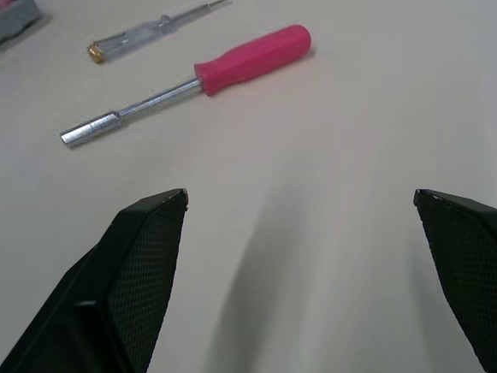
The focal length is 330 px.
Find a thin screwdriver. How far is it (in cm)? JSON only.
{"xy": [281, 48], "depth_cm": 22.1}
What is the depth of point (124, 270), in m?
0.061
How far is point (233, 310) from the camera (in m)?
0.128
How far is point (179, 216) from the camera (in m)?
0.094
